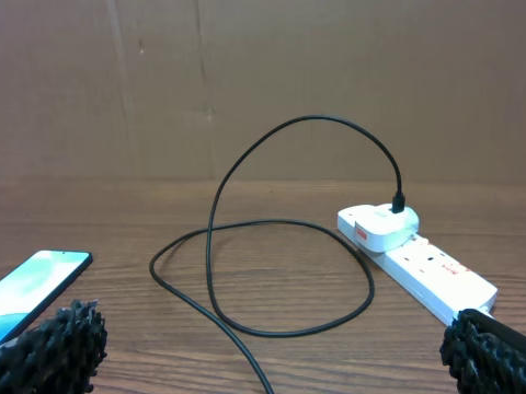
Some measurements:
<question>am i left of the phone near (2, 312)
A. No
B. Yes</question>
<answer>A</answer>
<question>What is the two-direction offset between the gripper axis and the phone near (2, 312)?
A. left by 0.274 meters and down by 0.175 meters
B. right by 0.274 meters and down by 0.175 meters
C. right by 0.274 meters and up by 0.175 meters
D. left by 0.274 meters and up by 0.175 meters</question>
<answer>A</answer>
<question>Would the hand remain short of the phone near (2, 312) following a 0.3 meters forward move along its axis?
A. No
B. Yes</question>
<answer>A</answer>
